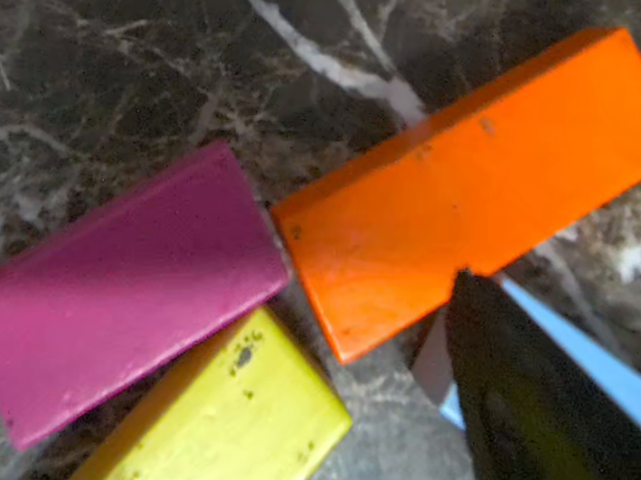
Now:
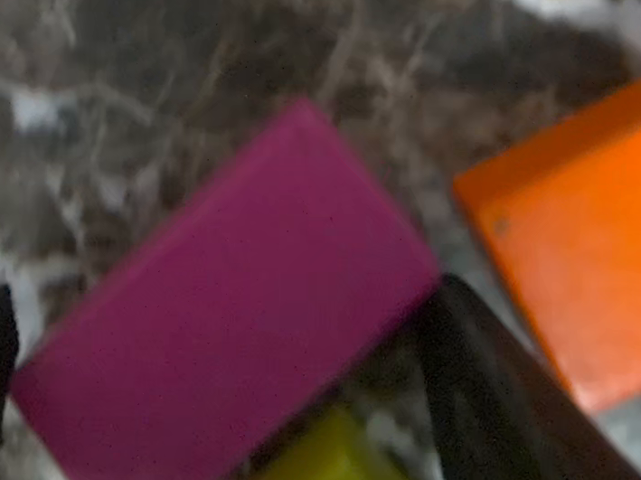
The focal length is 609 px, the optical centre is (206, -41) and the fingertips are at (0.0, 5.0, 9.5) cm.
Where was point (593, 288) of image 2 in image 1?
[352, 275]
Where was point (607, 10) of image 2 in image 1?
[382, 86]
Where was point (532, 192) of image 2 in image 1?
[317, 210]
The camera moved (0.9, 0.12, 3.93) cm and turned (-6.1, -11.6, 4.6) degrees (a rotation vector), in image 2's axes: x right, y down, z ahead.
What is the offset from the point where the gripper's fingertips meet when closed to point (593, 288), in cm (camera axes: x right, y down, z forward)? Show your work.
In image 1: (352, 275)
Lens distortion: small, but non-square pixels can throw off triangulation
Estimated depth ≈ 8.1 cm
Right of the camera ≈ 5.1 cm
Down from the camera ≈ 4.1 cm
From the fingertips = (right, down, depth) - fingertips = (5.1, 4.1, 8.1) - (0.0, 5.0, 9.5) = (5.1, -0.9, -1.4) cm
Between the fingers? no
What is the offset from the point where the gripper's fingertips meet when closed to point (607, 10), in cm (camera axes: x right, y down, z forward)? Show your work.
In image 1: (382, 86)
Lens distortion: small
With the camera's turn undone = (382, 86) rotated by (6.1, 11.6, -4.6) degrees = (530, 7)
Disparity in x = 530 - 607 = -77 px
Pixels from centre = 530 - 206 = 324 px
Depth = (focal length · move right - pixels from centre · move ahead) / disparity = (609 · 0.9 - 324 · 3.93) / (-77) = (548.1 - 1273.32) / (-77) = -725.22 / (-77) = 9.4 cm
Right of the camera = (x - centre x) · depth / focal length = (607 - 206) · 9.4 / 609 = 6.2 cm
Down from the camera = (y - centre y) · depth / focal length = (10 - (-41)) · 9.4 / 609 = 0.8 cm
From the fingertips = (right, down, depth) - fingertips = (6.2, 0.8, 9.4) - (0.0, 5.0, 9.5) = (6.2, -4.2, -0.1) cm
Between the fingers? no
